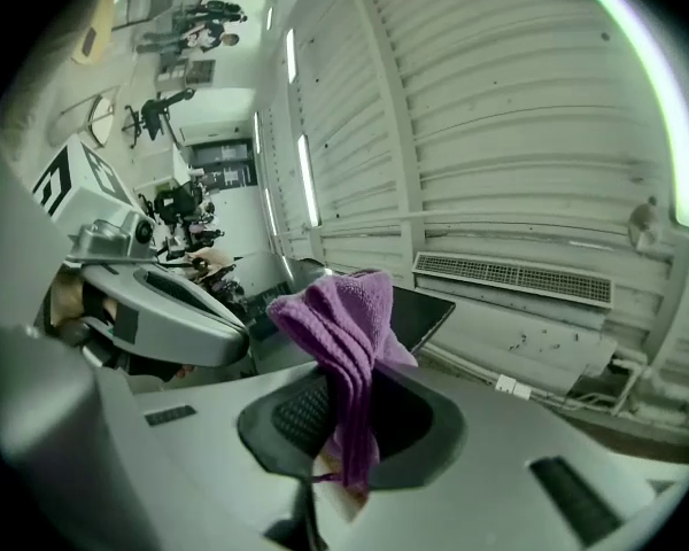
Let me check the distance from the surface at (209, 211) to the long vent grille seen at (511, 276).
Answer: ~512.3 cm
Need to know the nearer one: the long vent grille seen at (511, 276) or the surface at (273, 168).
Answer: The long vent grille seen at (511, 276)
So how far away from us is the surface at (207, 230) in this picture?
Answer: ~394.4 cm
